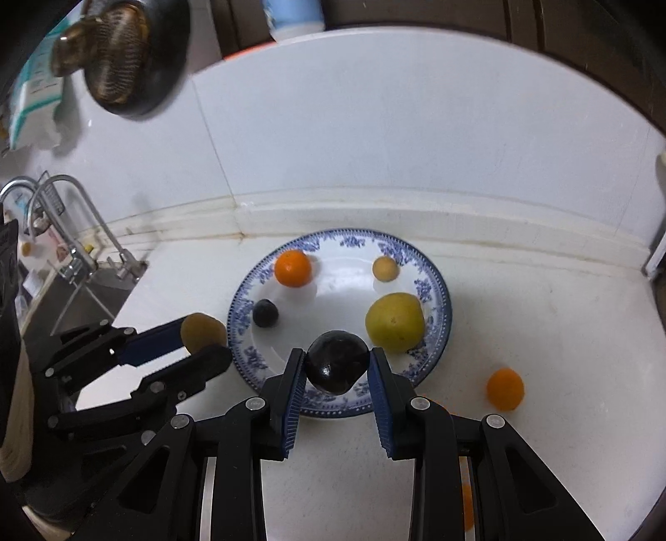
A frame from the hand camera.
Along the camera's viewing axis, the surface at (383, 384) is 8.9 centimetres out.
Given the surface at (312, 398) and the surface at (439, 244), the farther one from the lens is the surface at (439, 244).
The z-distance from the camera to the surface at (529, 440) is 13.8 centimetres.
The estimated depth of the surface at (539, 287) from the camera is 23.2 centimetres.
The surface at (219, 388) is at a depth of 21.0 centimetres.
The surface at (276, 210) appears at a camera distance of 31.8 centimetres.
